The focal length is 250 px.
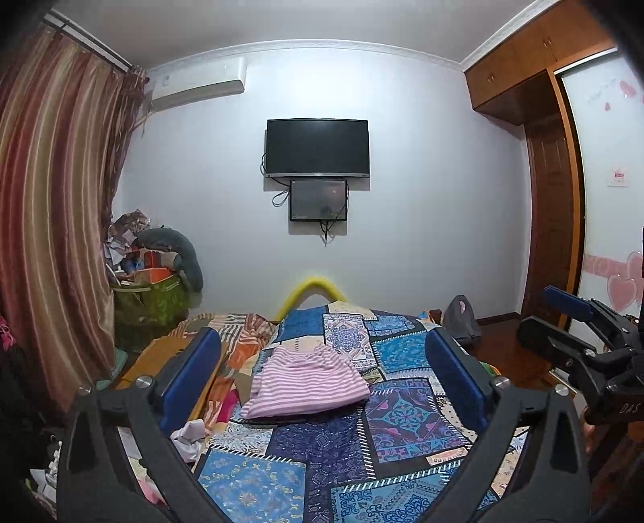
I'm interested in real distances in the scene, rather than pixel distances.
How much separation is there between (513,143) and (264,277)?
2768mm

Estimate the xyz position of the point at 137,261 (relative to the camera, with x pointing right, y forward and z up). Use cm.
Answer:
(-131.5, 140.8, -1.3)

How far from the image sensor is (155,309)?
132.7cm

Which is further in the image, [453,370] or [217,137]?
[217,137]

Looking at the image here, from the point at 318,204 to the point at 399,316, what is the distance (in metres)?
0.966

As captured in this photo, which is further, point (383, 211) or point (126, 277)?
point (383, 211)

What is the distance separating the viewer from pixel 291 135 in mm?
1594

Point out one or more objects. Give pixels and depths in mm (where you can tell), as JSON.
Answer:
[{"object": "striped curtain", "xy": [48, 241]}, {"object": "blue patchwork bedspread", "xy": [334, 455], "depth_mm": 375}, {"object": "TV", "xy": [317, 147], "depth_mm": 1615}, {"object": "wardrobe", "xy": [552, 201]}, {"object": "pink-and-white striped pants", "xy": [306, 381], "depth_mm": 572}]

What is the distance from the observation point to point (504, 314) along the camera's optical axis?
81.16 inches

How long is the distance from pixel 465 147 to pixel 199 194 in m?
2.268

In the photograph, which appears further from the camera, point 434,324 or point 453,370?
point 434,324

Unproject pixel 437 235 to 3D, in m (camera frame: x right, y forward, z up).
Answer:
(0.945, 1.861, 0.193)

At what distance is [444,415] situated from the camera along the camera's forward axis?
450mm

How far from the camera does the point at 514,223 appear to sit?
1.900 meters

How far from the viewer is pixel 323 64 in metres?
1.573

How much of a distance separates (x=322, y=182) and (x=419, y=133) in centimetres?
93.1

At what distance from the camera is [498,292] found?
6.599ft

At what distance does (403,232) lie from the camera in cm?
183.7
